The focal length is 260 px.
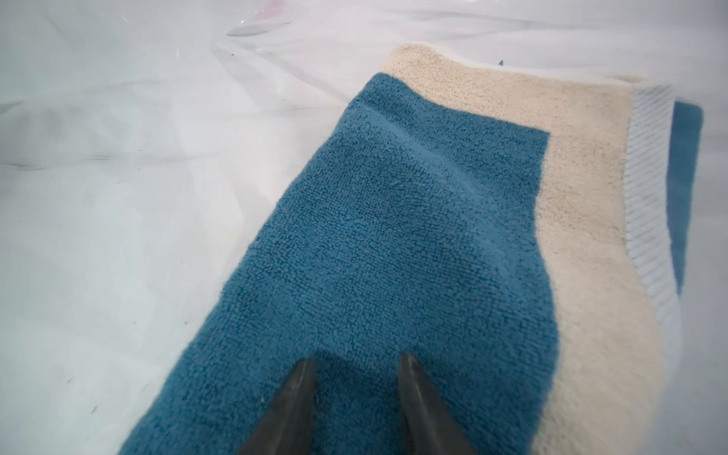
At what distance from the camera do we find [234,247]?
15.7 centimetres

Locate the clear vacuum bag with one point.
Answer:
(118,197)

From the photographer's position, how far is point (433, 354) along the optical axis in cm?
9.8

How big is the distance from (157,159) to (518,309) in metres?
0.26

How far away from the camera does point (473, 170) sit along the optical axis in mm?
132

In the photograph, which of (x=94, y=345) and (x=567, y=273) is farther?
(x=94, y=345)

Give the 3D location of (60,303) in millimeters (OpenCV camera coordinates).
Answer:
(-172, 41, 147)

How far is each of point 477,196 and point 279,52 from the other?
0.923 ft

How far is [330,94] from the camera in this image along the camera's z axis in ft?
0.77

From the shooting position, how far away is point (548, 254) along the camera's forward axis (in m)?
0.11

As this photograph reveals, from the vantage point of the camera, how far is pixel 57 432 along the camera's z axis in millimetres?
113

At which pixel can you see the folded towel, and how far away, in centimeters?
[394,236], 11.9 centimeters

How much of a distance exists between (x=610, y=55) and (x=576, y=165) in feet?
0.62

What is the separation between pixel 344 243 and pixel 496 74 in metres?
0.15

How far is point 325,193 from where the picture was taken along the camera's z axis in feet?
0.43

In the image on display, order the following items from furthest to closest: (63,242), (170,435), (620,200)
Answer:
(63,242)
(620,200)
(170,435)

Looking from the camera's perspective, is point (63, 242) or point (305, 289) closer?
point (305, 289)

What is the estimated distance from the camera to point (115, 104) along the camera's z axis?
0.26 metres

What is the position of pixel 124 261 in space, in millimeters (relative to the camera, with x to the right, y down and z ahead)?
(-145, 19, 159)
